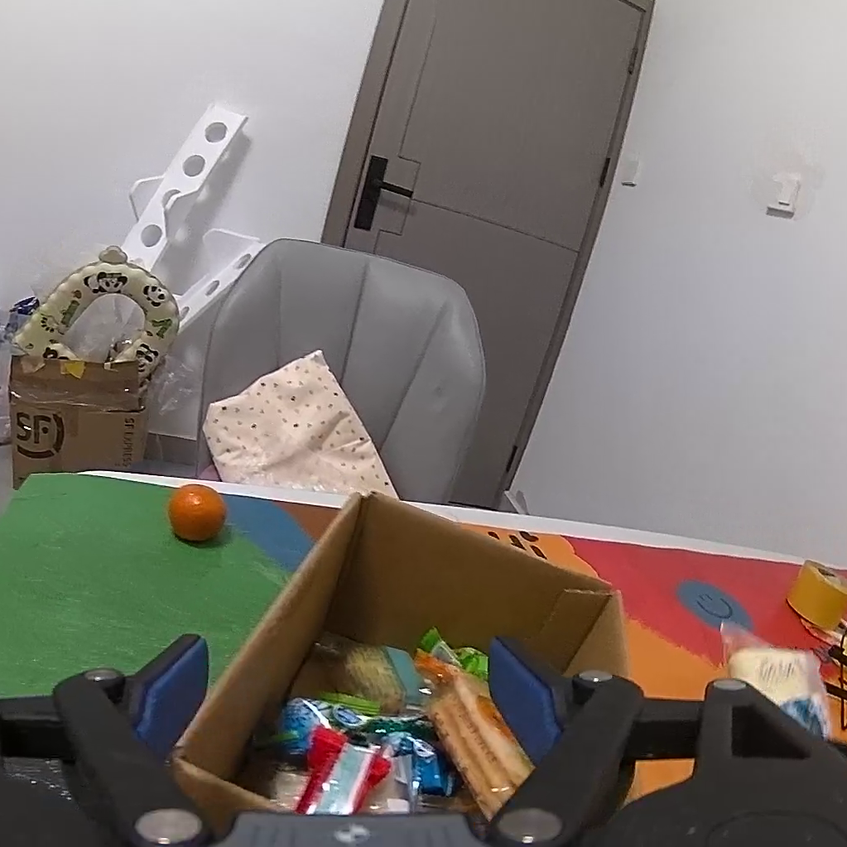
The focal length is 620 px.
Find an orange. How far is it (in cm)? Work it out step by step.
Position in the image: (196, 512)
Edges: (189, 484), (205, 542)
Size in the image = √((205 − 189)² + (542 − 484)²) = 60 px
Physical size ≈ 4.4 cm
Depth = focal length × physical size / size in the image = 620 × 4.4 / 60 = 45.5 cm
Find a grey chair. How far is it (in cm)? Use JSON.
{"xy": [356, 359], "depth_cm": 109.0}
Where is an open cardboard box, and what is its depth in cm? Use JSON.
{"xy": [442, 563], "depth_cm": 34.2}
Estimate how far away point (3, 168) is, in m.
1.490
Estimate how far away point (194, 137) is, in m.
1.533
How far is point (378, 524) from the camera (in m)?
0.345
